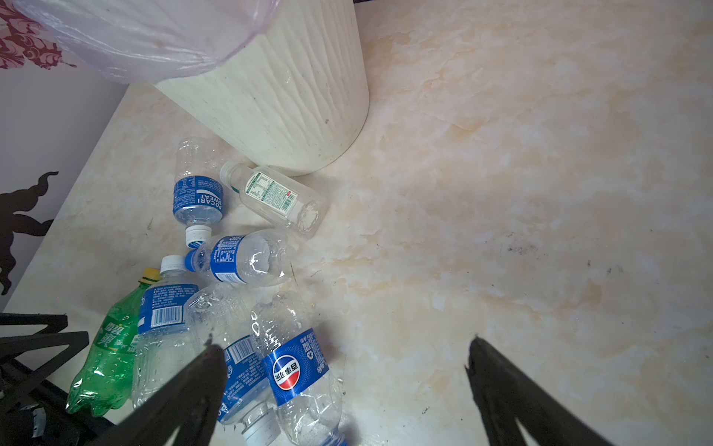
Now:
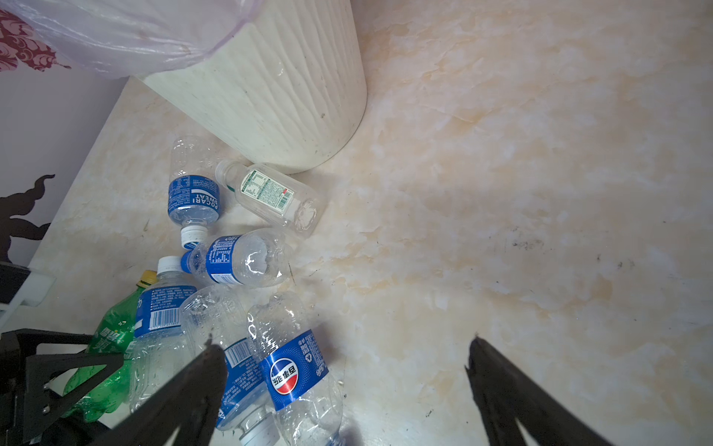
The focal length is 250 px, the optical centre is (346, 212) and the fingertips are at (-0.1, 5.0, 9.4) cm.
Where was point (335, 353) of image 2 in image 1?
[335, 352]
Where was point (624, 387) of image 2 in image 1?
[610, 387]
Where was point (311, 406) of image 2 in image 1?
[312, 401]
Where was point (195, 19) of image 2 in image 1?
[210, 31]
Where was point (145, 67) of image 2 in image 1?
[159, 74]
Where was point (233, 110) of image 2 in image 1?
[241, 115]
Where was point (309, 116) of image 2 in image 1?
[313, 121]
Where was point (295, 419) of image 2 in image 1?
[296, 414]
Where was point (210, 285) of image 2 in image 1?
[213, 284]
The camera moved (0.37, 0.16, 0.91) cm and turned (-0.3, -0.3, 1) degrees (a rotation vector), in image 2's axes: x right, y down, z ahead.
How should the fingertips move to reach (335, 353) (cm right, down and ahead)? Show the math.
Match in image 1: (335, 352)
Lens distortion: small
Without the rotation = (335, 352) rotated by (0.3, 0.3, -1) degrees = (339, 350)
Shift in x = 339 - 335 = 4 px, too small to triangulate
Depth by eye ≈ 26.8 cm
Right of the camera ≈ -1.1 cm
Down from the camera ≈ 14.2 cm
From the fingertips = (right, down, depth) - fingertips = (-1.1, 14.2, 26.8) - (-0.1, 5.0, 9.4) = (-1.0, 9.2, 17.4) cm
Between the fingers? no
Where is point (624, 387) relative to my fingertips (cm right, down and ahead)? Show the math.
Match in image 1: (610, 387)
Lens distortion: small
Without the rotation = (610, 387) rotated by (0.3, 0.3, -1) degrees = (615, 381)
Shift in x = 615 - 624 = -9 px, too small to triangulate
Depth by eye ≈ 19.6 cm
Right of the camera ≈ 21.9 cm
Down from the camera ≈ 12.9 cm
From the fingertips = (right, down, depth) - fingertips = (21.9, 12.9, 19.6) - (-0.1, 5.0, 9.4) = (22.0, 7.9, 10.2) cm
Between the fingers? no
